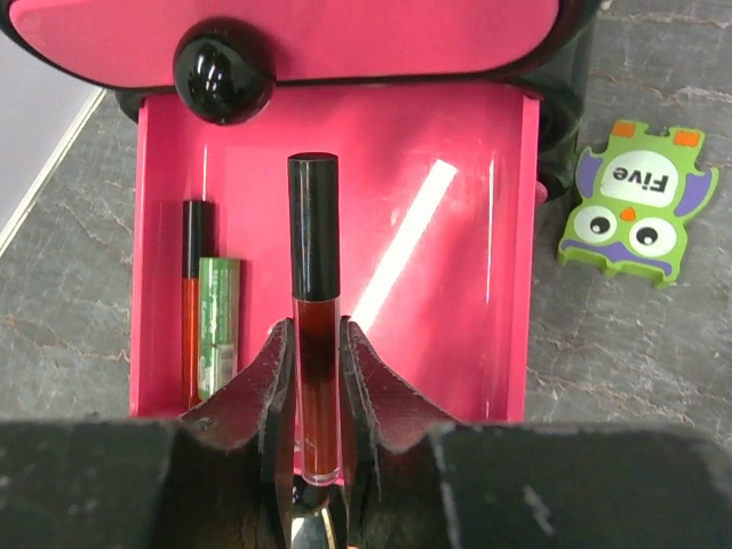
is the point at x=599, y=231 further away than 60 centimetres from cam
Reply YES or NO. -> NO
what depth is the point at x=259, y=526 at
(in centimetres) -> Approx. 6 centimetres
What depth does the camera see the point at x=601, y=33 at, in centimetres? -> Approx. 27 centimetres
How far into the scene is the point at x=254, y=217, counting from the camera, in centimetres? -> Approx. 23 centimetres
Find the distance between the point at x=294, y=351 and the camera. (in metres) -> Approx. 0.12 metres
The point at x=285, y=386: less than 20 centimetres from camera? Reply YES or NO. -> YES
